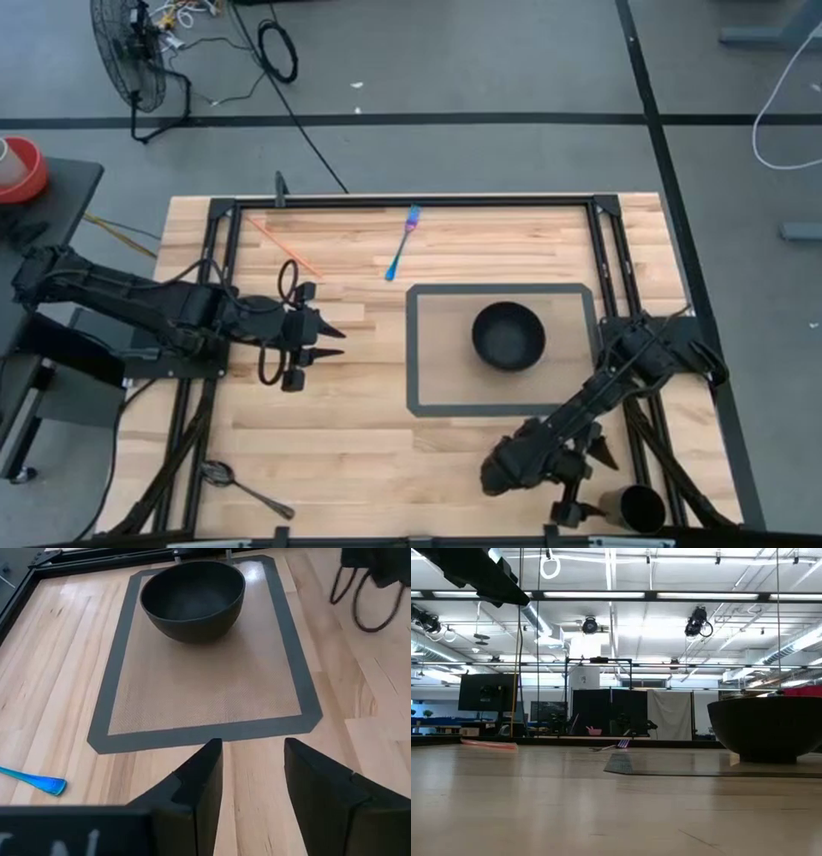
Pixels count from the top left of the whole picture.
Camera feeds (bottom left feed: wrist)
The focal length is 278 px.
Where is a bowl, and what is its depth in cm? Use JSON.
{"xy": [193, 599], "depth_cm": 45.3}
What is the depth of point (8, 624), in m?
0.507
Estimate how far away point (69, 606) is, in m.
0.531
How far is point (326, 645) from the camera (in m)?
0.404
